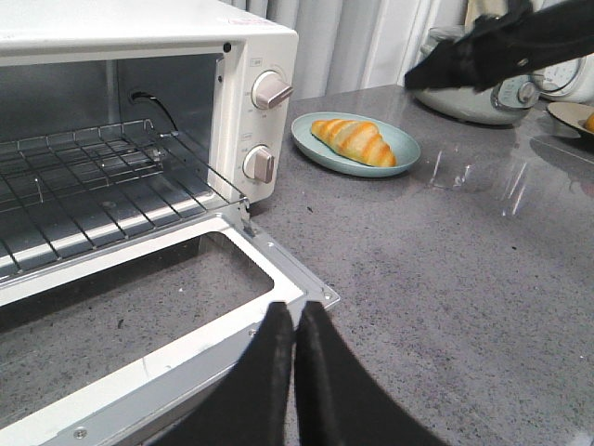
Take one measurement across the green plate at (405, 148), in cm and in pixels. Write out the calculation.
True size ≈ 19.2 cm
Edges: (292, 132), (418, 157)
Size in the image = √((418 - 292)² + (157 - 132)²) = 128 px
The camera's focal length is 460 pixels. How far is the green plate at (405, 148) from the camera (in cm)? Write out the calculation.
Depth = focal length × true size / size in the image = 460 × 19.2 / 128 = 69.0 cm
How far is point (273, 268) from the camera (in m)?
0.39
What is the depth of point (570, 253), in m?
0.55
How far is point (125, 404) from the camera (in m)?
0.28
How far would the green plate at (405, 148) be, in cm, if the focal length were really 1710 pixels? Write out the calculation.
Depth = focal length × true size / size in the image = 1710 × 19.2 / 128 = 256.5 cm
